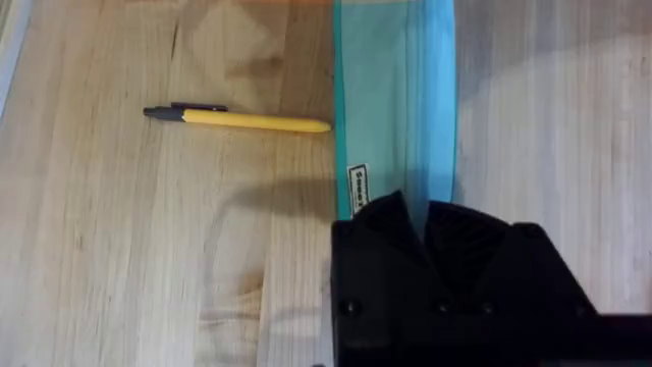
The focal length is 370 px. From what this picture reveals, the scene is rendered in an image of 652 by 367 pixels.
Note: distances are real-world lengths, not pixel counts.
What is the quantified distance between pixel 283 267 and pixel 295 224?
0.109 feet

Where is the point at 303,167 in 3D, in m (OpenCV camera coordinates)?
(-0.016, -0.015, 0.286)

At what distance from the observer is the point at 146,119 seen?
29.7 centimetres

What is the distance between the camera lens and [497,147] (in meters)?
0.28

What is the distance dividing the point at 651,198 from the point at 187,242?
345mm

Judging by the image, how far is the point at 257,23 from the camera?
11.81 inches

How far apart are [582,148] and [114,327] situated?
0.38 meters

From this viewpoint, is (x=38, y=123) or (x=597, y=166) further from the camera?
(x=38, y=123)

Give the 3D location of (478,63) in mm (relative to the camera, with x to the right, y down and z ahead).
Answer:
(120, -96, 287)

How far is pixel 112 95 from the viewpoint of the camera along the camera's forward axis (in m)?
0.30

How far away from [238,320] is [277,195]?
98 mm

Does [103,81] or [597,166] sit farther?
[103,81]

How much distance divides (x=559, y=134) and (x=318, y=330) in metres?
0.23

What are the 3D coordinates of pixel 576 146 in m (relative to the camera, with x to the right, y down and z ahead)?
(0.189, -0.031, 0.277)

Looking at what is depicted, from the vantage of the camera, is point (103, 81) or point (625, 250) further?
point (103, 81)

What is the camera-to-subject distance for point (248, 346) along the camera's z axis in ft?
0.90

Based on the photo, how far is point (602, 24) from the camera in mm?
285

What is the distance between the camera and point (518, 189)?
0.28 metres

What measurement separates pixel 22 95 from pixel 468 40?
1.190ft

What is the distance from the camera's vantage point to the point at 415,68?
0.20 meters

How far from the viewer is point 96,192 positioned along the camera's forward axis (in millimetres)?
294
